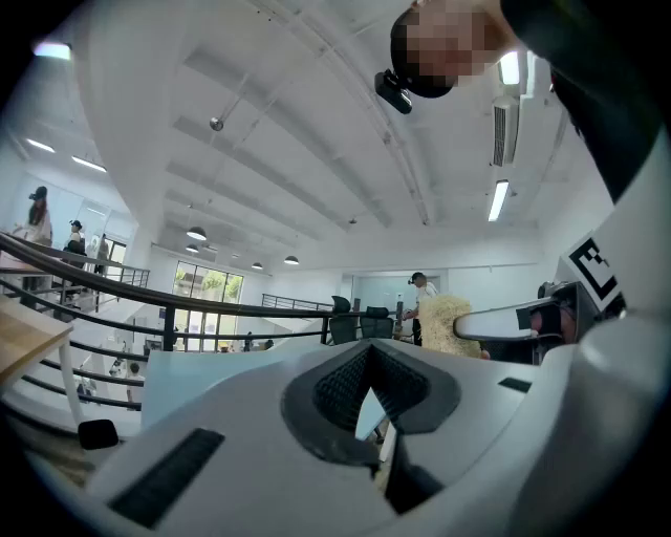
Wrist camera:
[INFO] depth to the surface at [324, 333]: 5.4 feet
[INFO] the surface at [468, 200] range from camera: 9.7 feet
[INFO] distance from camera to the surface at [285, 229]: 18.4 feet
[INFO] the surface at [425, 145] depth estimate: 6.7 feet
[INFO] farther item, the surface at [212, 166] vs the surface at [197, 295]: the surface at [197, 295]
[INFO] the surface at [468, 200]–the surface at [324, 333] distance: 13.9 feet
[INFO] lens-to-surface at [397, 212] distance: 13.7 feet
